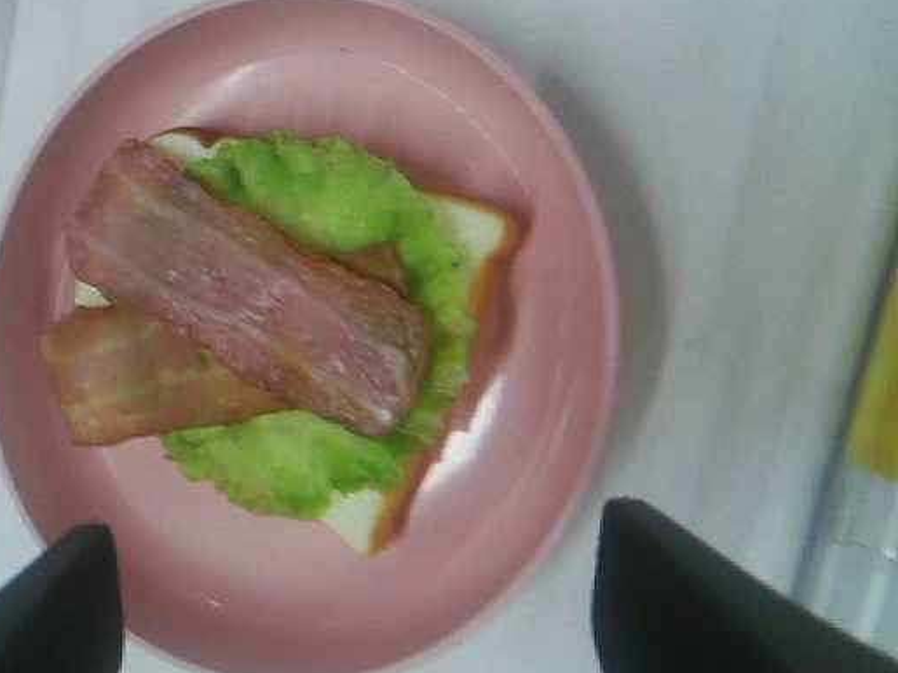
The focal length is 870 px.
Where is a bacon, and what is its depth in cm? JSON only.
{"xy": [314, 332], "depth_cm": 24.7}
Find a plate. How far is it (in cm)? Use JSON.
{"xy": [241, 597], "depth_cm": 28.5}
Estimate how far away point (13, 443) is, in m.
0.294
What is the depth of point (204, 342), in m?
0.261
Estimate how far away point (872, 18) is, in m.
0.226
